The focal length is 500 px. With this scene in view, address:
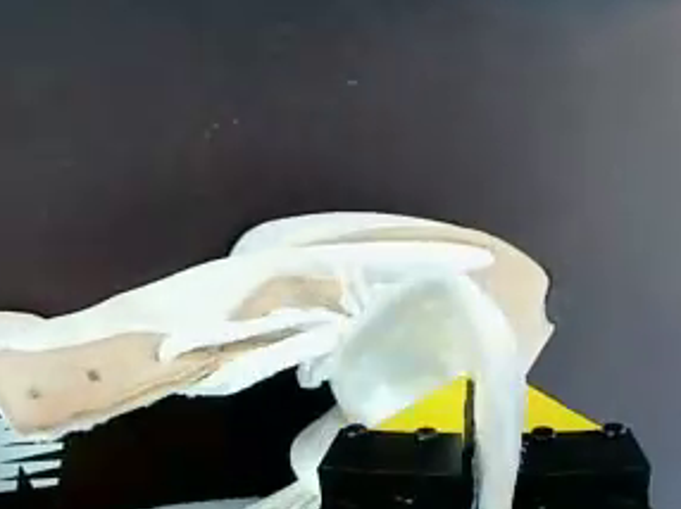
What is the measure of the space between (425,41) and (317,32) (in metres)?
0.053

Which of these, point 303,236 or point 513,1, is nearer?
point 303,236

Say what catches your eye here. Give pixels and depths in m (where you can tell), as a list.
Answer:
- black insole (98, 457): 0.197 m
- tongue (405, 324)

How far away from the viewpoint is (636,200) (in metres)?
0.265

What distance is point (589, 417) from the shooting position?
0.264 meters

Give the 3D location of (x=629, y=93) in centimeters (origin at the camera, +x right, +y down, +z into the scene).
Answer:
(17.4, -9.8, 25.8)

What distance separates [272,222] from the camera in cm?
21.0

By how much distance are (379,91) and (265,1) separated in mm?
68

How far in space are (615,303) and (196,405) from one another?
0.773 ft

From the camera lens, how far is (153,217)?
0.652ft

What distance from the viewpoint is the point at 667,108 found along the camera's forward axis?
0.268 m

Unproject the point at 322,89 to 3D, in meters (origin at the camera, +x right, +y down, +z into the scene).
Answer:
(-0.010, -0.071, 0.212)

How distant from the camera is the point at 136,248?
7.78 inches

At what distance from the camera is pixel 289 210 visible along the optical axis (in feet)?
0.698

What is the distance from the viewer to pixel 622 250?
26.4cm

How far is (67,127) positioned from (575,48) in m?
0.265

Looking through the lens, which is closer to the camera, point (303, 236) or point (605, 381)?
point (303, 236)

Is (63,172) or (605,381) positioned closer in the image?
(63,172)
